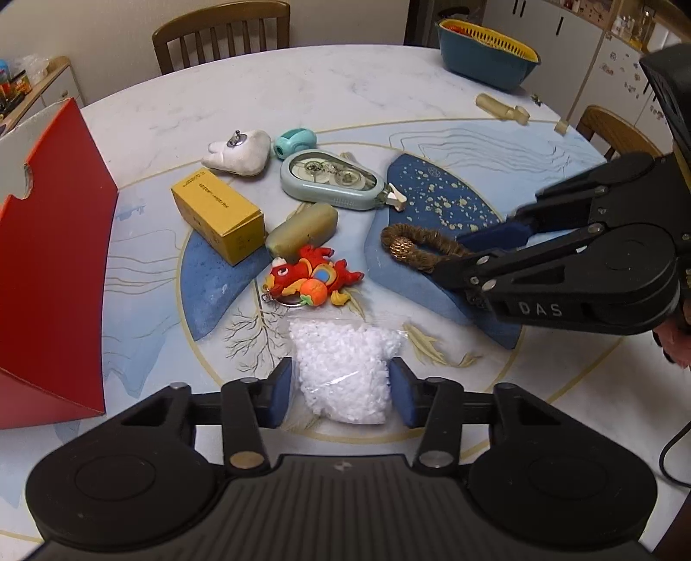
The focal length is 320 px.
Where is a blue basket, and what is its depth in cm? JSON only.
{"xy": [488, 54], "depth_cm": 33.9}
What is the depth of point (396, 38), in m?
1.028
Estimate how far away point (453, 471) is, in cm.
5.6
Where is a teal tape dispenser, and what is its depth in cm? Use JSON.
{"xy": [333, 181], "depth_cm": 23.1}
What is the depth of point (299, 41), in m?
0.930
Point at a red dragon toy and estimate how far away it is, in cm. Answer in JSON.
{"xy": [313, 278], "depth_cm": 18.4}
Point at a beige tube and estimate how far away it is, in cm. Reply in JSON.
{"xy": [503, 108], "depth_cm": 33.5}
